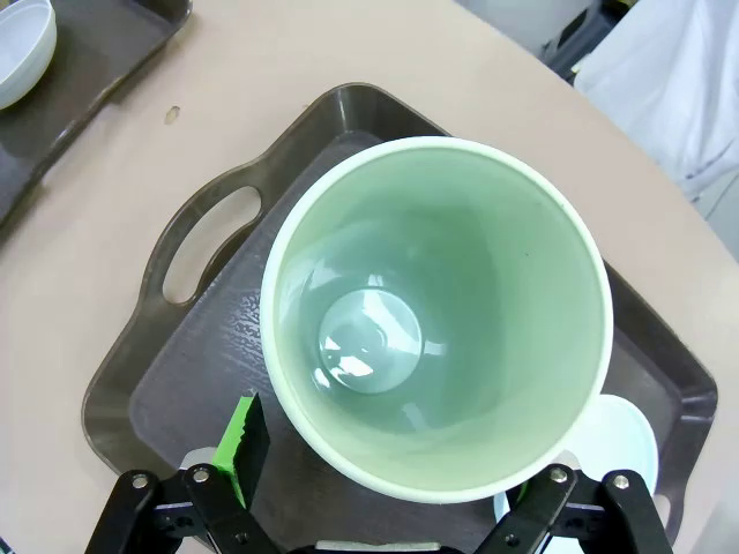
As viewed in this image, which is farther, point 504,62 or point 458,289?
point 504,62

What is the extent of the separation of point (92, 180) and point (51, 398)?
156 millimetres

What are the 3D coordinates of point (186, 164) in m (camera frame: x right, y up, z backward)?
(-0.125, 0.083, -0.257)

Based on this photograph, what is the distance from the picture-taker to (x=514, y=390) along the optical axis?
0.386 feet

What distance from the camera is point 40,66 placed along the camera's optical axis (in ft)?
0.729

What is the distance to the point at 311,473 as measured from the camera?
0.758ft

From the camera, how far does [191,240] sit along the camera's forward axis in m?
0.249

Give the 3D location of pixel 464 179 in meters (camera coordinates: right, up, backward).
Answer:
(0.024, 0.028, -0.104)

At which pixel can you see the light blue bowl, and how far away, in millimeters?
[612, 443], 210 millimeters

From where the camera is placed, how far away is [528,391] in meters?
0.111

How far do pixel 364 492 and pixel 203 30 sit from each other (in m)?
0.360

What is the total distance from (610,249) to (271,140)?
0.860ft

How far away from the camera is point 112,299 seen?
236 millimetres

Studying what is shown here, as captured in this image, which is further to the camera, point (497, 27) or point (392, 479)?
point (497, 27)

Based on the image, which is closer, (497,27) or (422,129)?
(422,129)

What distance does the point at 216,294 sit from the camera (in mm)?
242

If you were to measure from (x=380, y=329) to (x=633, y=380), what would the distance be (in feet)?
0.679

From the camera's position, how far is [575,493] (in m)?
0.087
